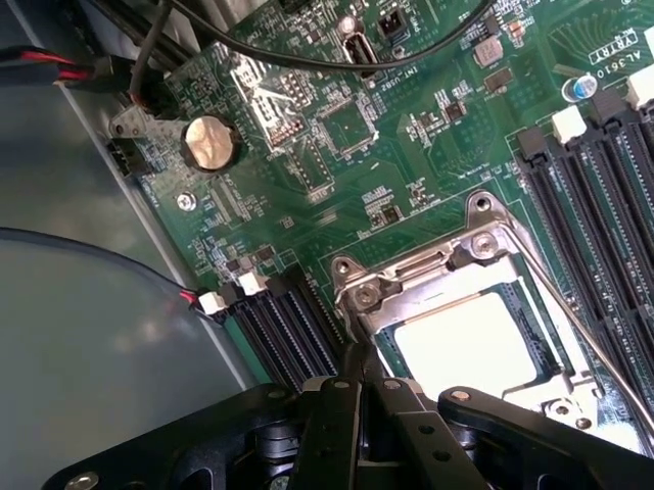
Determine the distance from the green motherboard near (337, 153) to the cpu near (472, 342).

8.6 cm.

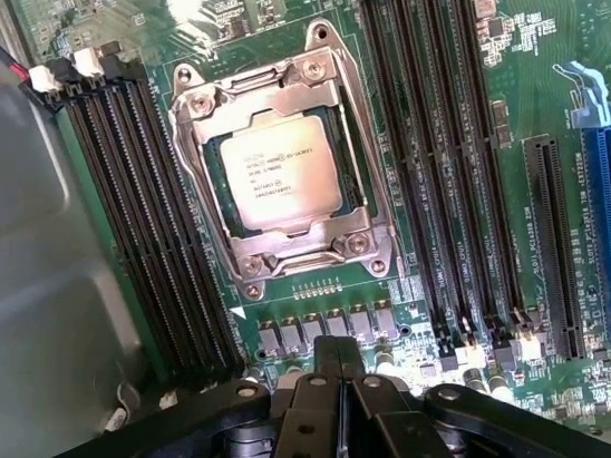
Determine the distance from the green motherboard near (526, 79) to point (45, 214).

19.3 cm.

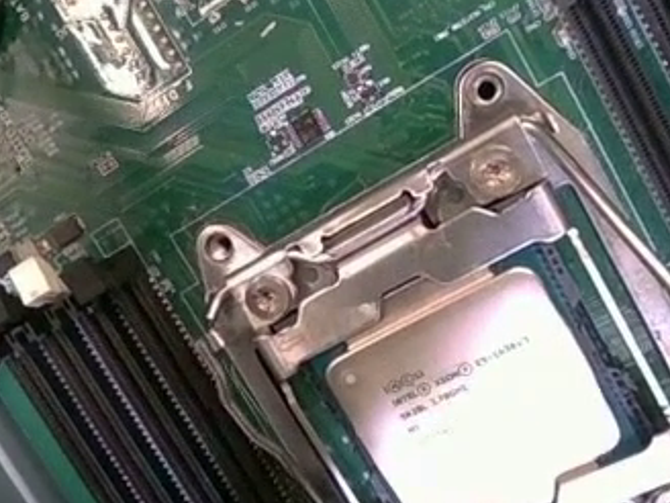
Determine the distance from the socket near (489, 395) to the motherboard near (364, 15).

7.1 cm.

